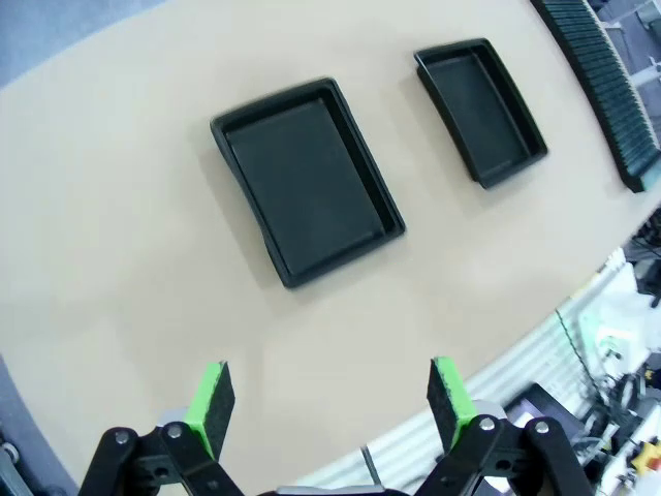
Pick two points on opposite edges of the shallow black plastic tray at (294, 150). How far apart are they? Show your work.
Physical span ≈ 18.3 cm
Edge pixels: (269, 97), (346, 260)
Apparent span = √((346 - 269)² + (260 - 97)²) = 180 px
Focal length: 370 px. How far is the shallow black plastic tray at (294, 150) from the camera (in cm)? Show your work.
Distance = focal length × physical span / apparent span = 370 × 18.3 / 180 = 37.6 cm
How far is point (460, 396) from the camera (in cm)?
11.1
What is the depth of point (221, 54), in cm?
36.9
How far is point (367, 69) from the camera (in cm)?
41.0
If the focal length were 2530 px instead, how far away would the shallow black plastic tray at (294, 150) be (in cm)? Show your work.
Distance = focal length × physical span / apparent span = 2530 × 18.3 / 180 = 257.2 cm
